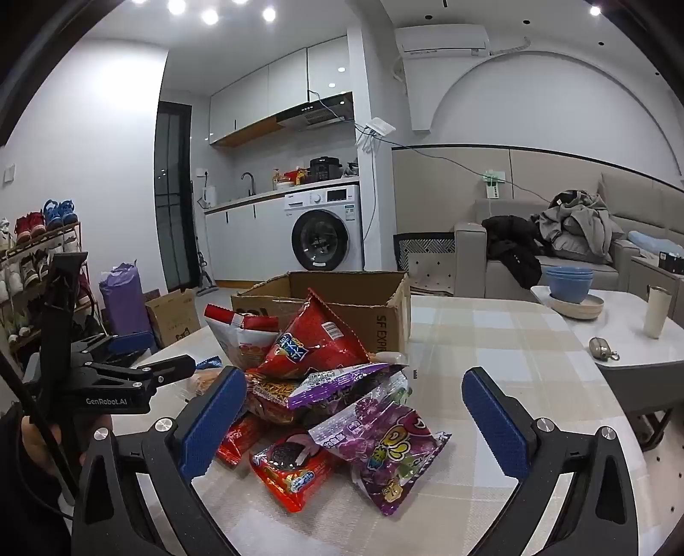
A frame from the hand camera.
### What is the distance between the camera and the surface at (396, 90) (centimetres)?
Estimated at 198.9 centimetres.

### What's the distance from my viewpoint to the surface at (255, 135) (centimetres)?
Estimated at 248.0 centimetres.

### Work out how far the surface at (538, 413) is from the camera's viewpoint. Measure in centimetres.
Around 20.0 centimetres.

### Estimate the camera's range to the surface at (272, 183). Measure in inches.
Its depth is about 101.9 inches.

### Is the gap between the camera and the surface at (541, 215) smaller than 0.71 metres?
no

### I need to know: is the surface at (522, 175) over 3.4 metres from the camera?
no

